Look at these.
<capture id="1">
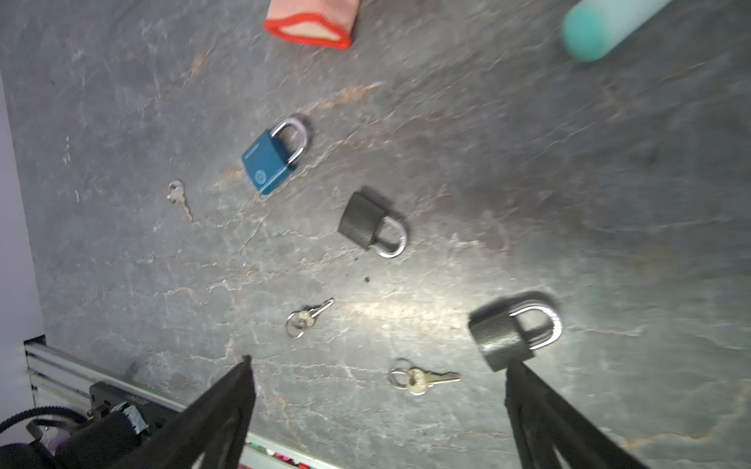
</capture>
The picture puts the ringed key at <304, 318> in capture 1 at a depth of 228 millimetres.
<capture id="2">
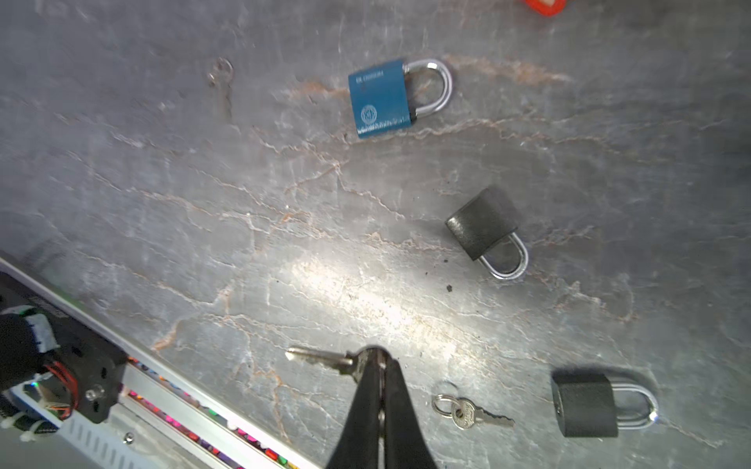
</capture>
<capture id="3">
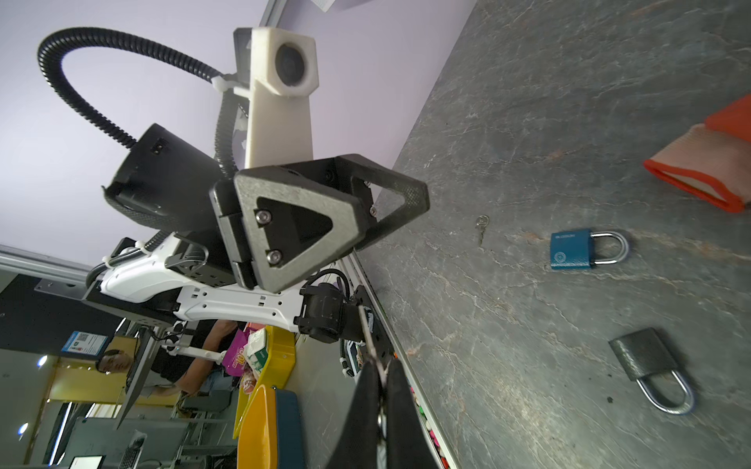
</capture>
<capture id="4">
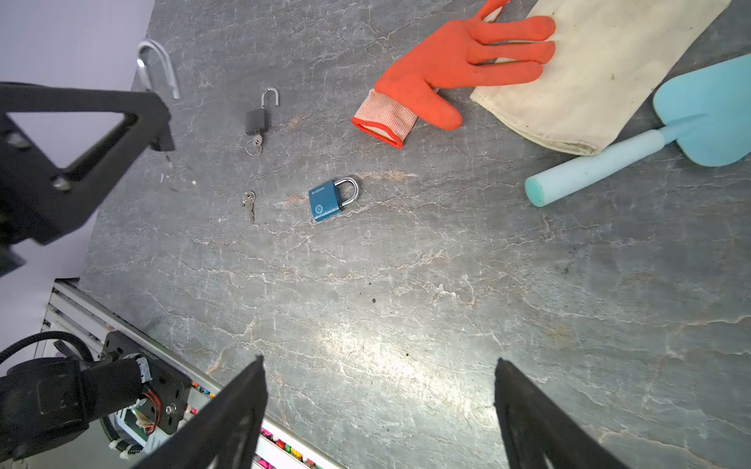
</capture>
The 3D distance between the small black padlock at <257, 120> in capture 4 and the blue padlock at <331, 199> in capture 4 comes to 171 millimetres.
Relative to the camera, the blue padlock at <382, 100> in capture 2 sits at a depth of 160 millimetres.
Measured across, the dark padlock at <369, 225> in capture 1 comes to 31 millimetres.
